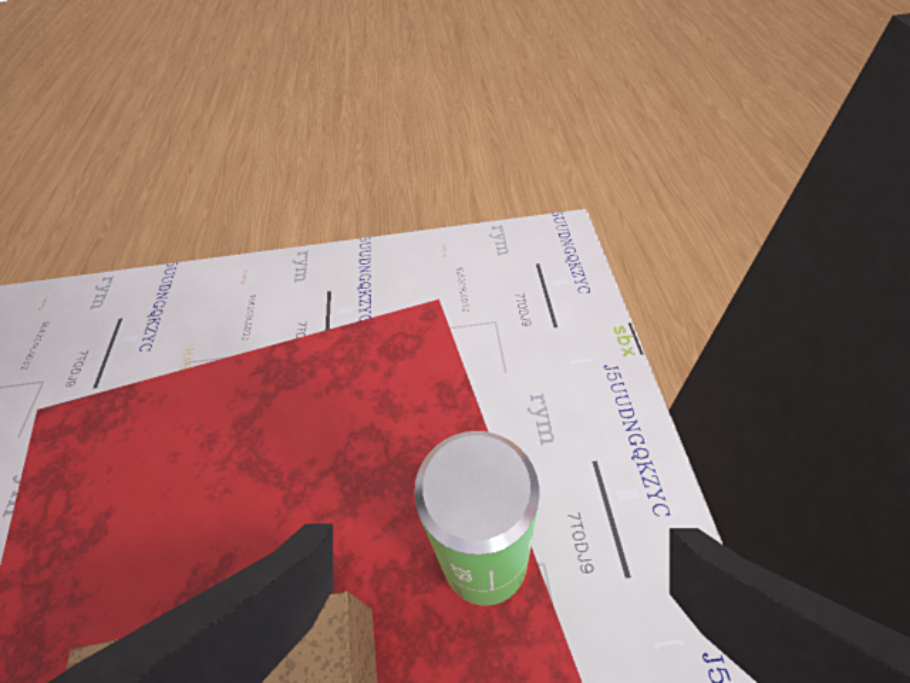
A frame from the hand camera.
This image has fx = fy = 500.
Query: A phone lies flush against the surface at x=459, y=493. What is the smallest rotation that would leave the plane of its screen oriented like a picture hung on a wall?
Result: 90°
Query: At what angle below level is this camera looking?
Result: 54°
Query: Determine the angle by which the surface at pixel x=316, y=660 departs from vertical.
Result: 90°
